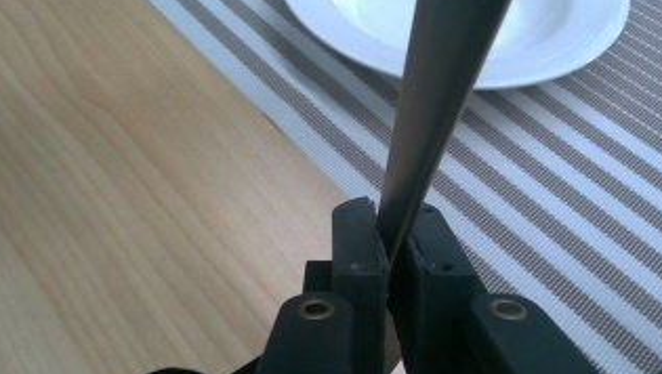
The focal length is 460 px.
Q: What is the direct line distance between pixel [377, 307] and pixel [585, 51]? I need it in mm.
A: 229
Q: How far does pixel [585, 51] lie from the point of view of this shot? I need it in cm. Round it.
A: 24
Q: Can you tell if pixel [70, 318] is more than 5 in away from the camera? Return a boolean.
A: True
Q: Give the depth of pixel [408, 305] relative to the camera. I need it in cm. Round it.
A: 8
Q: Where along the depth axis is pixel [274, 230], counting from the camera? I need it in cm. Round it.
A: 22
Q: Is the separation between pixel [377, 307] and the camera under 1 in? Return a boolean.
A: False
